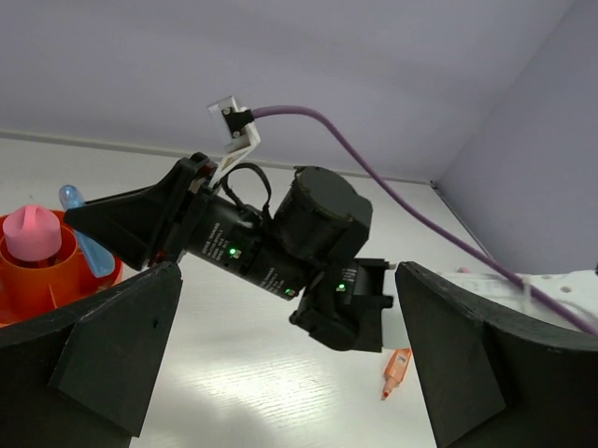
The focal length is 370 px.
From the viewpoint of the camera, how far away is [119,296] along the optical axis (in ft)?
0.34

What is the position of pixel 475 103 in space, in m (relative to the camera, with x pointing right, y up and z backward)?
(0.436, 0.318, -0.912)

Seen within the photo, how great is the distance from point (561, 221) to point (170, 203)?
2.770 ft

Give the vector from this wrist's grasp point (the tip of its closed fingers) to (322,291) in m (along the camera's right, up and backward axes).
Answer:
(0.023, -0.034, -0.143)

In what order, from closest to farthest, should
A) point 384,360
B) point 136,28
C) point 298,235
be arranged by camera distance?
point 298,235, point 384,360, point 136,28

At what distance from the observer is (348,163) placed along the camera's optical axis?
0.94 m

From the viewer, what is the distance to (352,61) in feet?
2.42

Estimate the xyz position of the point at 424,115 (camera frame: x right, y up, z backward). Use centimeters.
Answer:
(30.2, 28.1, -89.4)

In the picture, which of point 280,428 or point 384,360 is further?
point 384,360

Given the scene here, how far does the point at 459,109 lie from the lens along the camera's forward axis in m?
0.91

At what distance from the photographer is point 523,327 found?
0.260 ft

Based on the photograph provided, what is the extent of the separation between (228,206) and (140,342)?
18.3cm

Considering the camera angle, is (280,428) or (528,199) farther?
(528,199)

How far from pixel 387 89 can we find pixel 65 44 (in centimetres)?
61.1

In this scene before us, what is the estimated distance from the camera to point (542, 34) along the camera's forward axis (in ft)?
2.69

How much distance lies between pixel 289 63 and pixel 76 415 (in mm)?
717

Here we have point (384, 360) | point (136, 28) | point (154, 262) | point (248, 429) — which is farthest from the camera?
point (136, 28)

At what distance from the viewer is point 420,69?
2.613ft

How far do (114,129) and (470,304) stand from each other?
74.8 cm

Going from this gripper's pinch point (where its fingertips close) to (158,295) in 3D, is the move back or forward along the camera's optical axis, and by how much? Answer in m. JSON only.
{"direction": "back", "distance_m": 0.021}

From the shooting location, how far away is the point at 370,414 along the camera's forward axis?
0.48m

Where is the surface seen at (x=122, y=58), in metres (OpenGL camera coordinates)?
(-0.300, 0.288, -0.608)

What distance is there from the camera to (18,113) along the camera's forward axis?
24.39 inches

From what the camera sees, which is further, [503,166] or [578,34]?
[503,166]

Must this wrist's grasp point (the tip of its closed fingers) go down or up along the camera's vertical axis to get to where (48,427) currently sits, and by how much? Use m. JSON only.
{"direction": "down", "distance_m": 0.025}

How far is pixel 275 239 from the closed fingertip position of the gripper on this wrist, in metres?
0.14

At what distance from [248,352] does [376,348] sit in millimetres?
220
